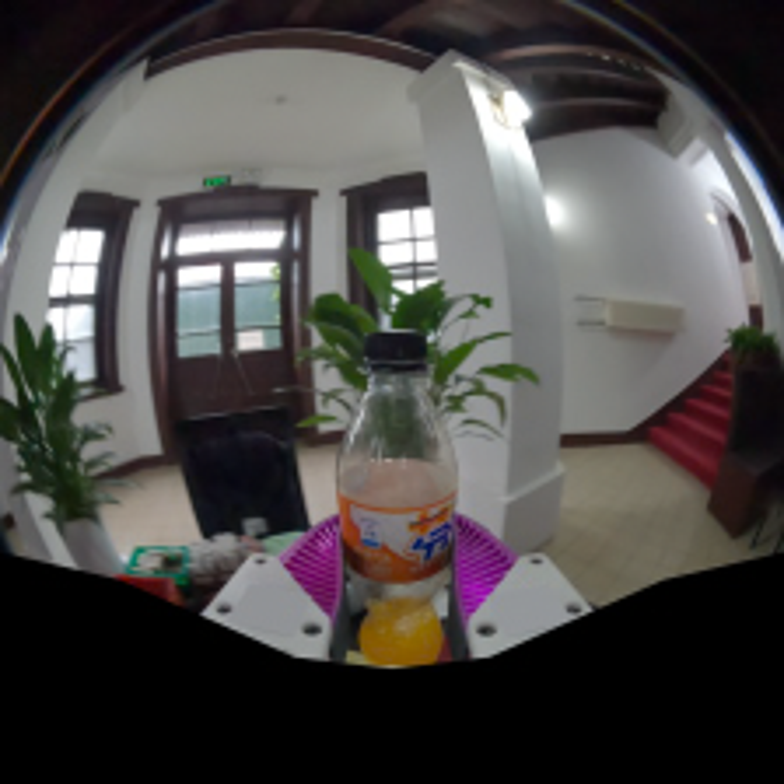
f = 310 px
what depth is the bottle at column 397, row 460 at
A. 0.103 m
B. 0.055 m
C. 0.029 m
A.
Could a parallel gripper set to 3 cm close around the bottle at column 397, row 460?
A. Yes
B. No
B.
